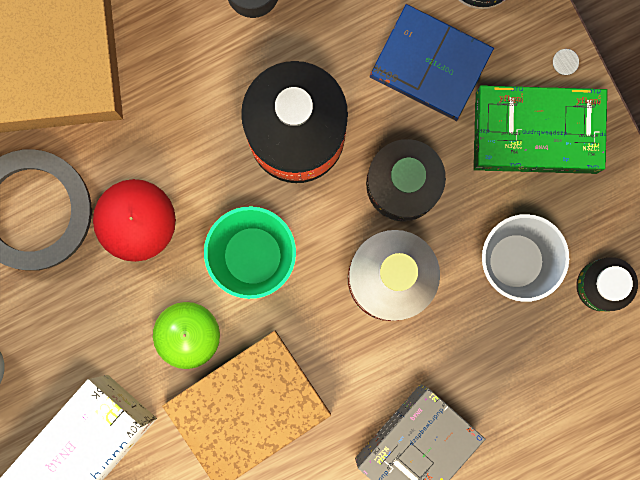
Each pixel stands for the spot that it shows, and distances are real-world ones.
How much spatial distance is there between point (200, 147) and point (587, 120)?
0.354 metres

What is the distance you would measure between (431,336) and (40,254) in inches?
14.28

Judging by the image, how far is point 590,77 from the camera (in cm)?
237.3

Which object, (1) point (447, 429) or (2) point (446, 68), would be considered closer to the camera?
(1) point (447, 429)

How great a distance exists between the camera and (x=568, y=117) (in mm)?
2297

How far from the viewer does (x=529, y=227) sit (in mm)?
2309

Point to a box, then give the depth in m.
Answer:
(431, 62), 2.345 m

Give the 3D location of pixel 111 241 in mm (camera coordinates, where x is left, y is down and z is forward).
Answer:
(186, 1, 2309)

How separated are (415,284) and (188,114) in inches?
13.59

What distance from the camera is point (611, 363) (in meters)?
2.364

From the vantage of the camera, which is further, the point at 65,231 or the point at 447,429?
the point at 65,231

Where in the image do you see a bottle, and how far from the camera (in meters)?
[295,121], 2.060 meters

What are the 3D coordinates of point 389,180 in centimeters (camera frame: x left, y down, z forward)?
(-6.0, -5.2, 224.7)

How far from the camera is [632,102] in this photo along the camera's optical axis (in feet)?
10.404

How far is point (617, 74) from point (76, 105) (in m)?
1.070

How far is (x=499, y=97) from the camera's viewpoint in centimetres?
229.8

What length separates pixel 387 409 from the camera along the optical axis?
2.363 metres

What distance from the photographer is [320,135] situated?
2110 millimetres
